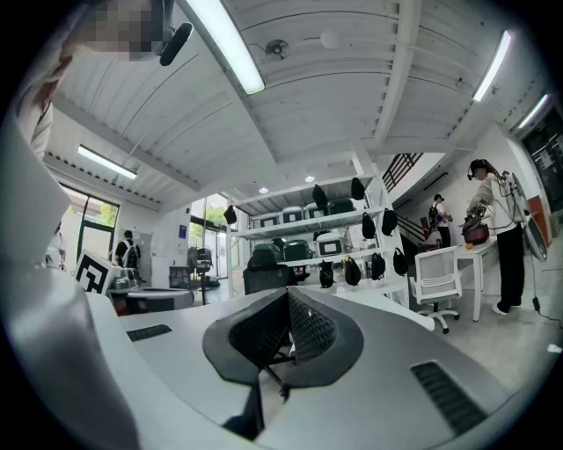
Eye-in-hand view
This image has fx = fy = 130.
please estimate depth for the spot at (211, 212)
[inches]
208 inches
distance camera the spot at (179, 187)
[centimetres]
274 centimetres
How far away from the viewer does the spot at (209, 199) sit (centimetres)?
530 centimetres
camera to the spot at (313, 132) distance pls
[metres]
1.88 metres
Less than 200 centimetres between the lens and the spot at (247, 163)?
No
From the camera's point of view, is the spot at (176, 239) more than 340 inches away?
No
